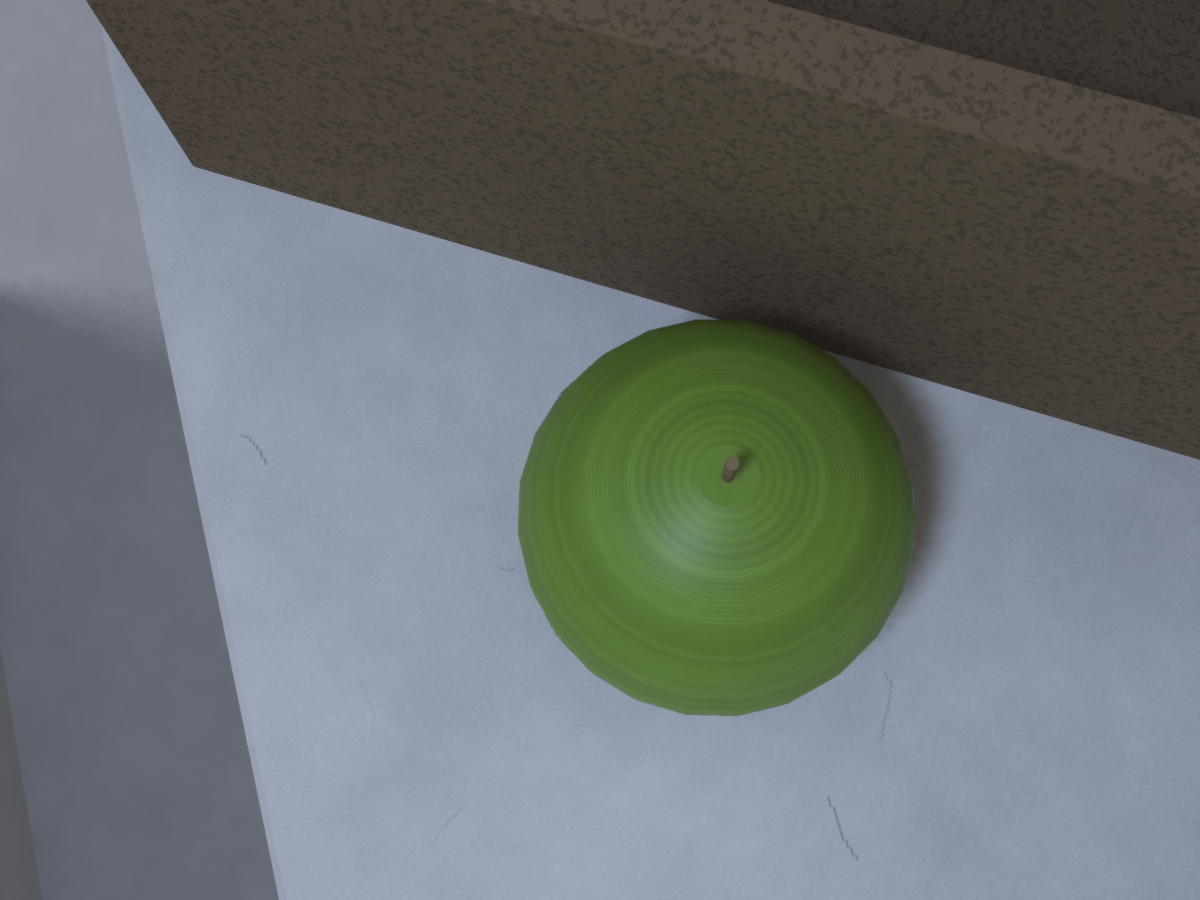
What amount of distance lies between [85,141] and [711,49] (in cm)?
110.9

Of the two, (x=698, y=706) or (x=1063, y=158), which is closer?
(x=1063, y=158)

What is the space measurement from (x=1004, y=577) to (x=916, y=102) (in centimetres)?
14.0

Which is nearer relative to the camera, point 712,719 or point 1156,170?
point 1156,170

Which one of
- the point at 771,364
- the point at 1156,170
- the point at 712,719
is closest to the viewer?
the point at 1156,170

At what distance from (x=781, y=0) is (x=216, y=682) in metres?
0.88

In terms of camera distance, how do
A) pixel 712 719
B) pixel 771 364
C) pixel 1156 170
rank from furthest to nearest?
pixel 712 719, pixel 771 364, pixel 1156 170

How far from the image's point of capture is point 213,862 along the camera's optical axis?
43.33 inches

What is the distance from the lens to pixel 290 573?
345 mm

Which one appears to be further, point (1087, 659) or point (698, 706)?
point (1087, 659)

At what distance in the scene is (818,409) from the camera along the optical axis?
0.28 m

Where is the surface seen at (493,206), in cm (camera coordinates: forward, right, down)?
(33.3, -2.4, -5.4)

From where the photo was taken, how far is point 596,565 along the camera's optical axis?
278mm

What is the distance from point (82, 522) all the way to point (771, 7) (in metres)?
1.02

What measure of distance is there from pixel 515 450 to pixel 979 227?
12.7 centimetres

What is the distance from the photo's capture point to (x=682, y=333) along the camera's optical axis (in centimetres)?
29.3

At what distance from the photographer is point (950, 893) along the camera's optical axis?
32.6cm

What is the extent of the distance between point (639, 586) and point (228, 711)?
36.08 inches

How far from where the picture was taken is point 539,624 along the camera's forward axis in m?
0.34

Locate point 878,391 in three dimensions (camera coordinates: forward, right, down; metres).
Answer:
(0.354, 0.066, -0.014)

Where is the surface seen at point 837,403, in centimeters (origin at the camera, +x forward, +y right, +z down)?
(28.3, 4.5, -0.9)

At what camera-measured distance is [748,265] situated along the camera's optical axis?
1.050 ft

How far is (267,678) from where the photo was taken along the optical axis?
13.34 inches
